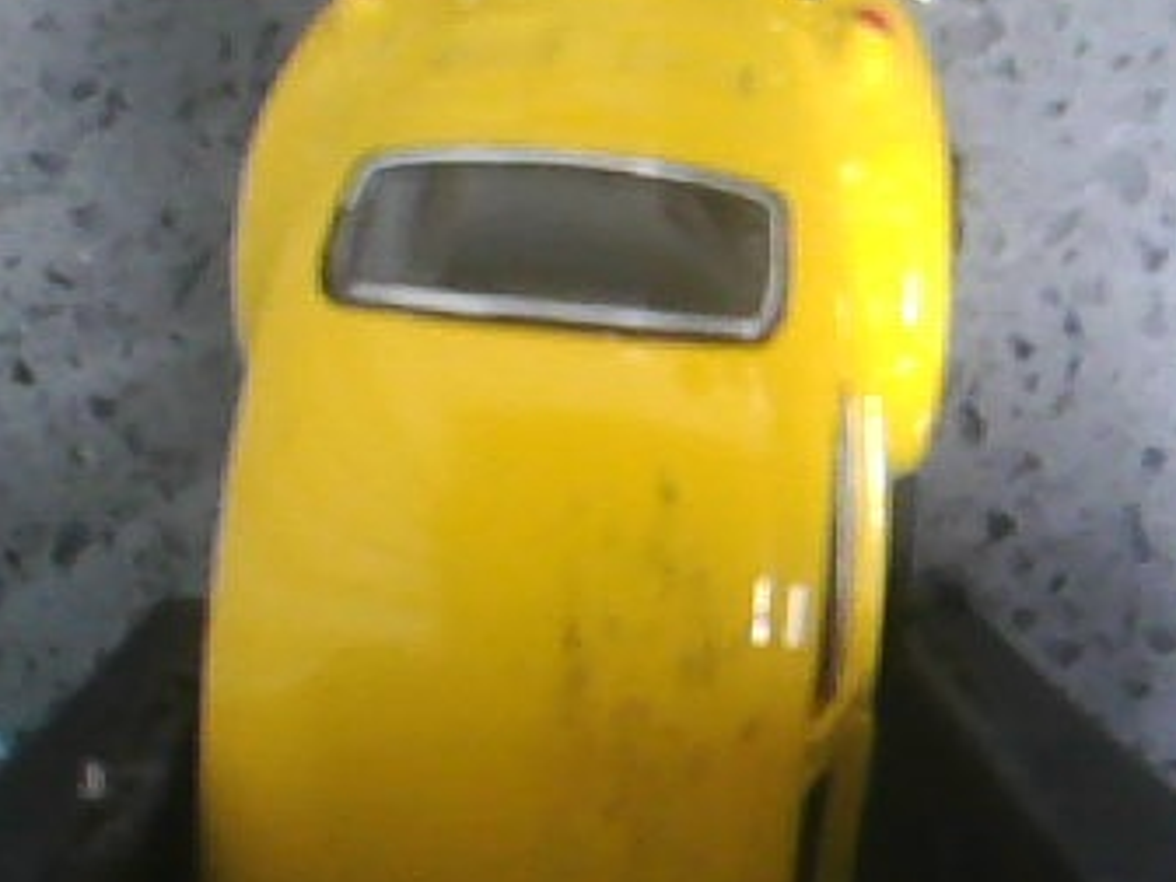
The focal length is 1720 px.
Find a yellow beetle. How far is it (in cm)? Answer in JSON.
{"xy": [596, 229], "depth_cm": 8.6}
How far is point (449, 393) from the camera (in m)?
0.082
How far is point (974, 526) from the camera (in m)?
0.120
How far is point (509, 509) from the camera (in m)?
0.081
